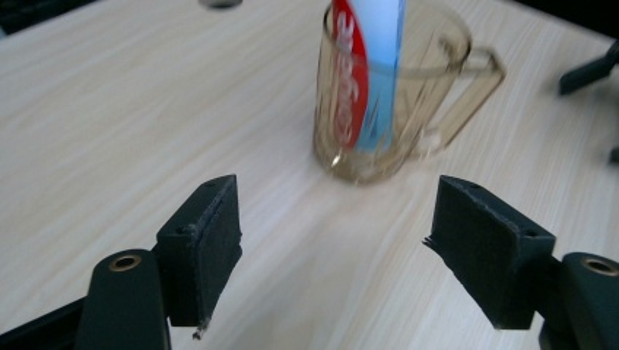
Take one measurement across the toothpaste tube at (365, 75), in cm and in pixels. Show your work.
Real size ≈ 3.1 cm
Edge pixels: (339, 75), (396, 75)
Apparent size = 396 - 339 = 57 px
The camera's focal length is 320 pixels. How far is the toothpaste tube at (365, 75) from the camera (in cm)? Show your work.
Depth = focal length × real size / apparent size = 320 × 3.1 / 57 = 17.4 cm
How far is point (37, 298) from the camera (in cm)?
17.1
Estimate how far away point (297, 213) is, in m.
0.21
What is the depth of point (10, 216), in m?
0.20
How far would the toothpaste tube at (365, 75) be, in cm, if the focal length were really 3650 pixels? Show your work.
Depth = focal length × real size / apparent size = 3650 × 3.1 / 57 = 198.5 cm
